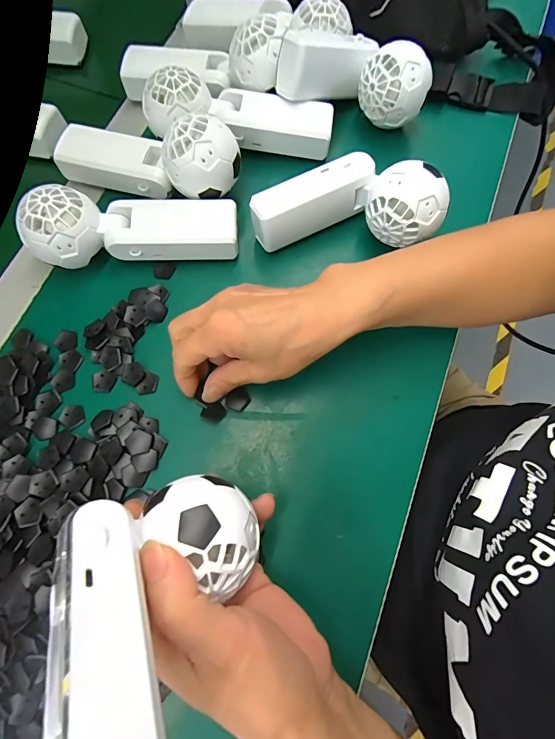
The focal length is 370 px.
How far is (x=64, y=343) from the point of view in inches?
12.13

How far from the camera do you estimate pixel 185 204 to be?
312 mm

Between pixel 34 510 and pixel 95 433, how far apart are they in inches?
2.49

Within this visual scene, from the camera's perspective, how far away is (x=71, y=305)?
320 millimetres

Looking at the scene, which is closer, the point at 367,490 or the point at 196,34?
the point at 367,490

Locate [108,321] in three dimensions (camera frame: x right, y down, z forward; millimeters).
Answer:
(-140, -40, 309)

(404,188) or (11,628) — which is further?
(404,188)

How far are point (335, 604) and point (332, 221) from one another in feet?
0.97

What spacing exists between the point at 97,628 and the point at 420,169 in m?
0.33

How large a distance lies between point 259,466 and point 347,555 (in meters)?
0.09

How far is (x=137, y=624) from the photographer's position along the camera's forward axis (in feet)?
0.44

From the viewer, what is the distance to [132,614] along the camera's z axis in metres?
0.14

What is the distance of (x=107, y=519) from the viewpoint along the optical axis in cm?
16.6

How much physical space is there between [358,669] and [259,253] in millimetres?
310

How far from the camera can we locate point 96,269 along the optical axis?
1.079 ft

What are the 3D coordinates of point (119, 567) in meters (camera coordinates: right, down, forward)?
(-0.063, 0.079, 0.149)

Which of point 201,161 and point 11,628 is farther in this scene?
point 201,161

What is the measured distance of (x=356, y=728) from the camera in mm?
177

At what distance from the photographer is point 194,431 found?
0.940 ft

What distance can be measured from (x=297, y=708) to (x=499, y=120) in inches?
20.06

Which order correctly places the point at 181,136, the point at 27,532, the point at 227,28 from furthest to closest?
1. the point at 227,28
2. the point at 181,136
3. the point at 27,532

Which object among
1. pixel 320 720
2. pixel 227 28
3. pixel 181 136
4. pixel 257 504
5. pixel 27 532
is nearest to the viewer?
pixel 320 720

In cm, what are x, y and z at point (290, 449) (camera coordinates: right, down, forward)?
(1.0, 6.1, 28.2)
